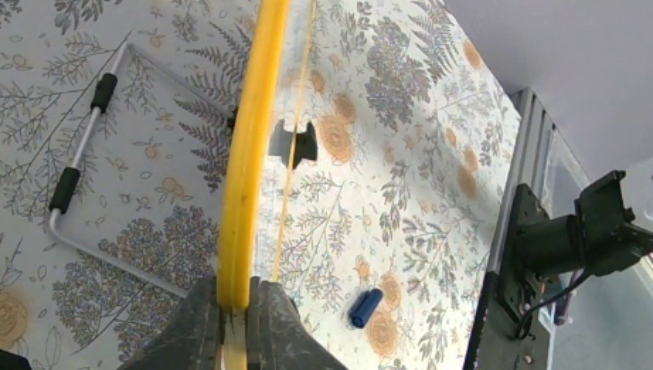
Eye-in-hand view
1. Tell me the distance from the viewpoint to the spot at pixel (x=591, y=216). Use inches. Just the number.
26.4
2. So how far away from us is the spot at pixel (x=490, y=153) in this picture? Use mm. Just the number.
785
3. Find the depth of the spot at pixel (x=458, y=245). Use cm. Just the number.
64.9
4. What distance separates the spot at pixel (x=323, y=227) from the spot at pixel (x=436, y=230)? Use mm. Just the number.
171
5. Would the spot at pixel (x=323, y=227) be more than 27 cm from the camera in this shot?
yes
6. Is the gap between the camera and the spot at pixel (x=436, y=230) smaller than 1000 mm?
yes
